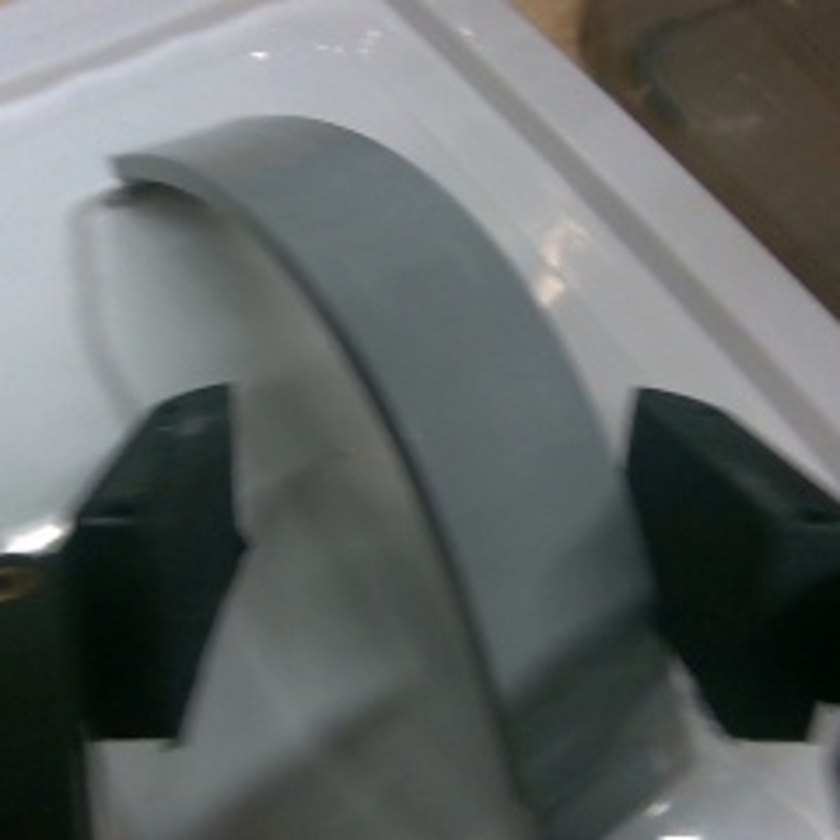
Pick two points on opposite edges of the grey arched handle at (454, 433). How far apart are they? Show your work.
Physical span ≈ 9.3 cm
Endpoints: (252, 121), (657, 747)
Span in the image = √((657 − 252)² + (747 − 121)²) = 746 px
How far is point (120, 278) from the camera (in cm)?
13.9
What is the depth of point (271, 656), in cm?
11.3
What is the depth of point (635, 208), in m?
0.146
